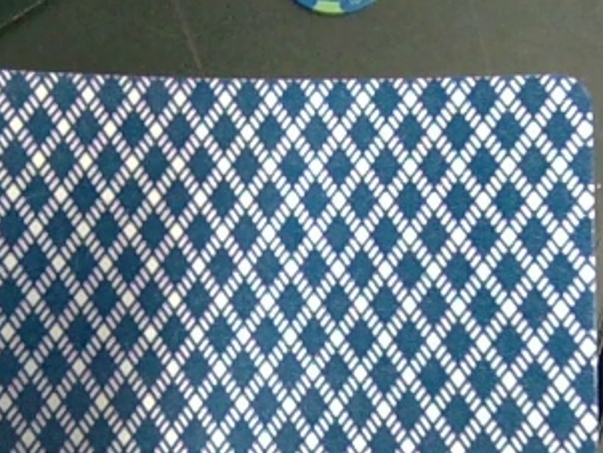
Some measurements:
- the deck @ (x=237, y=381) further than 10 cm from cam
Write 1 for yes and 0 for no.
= 0
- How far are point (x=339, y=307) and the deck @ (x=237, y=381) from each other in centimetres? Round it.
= 1
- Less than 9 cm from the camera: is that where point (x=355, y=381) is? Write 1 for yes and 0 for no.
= 1
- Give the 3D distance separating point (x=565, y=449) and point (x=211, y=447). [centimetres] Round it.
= 3
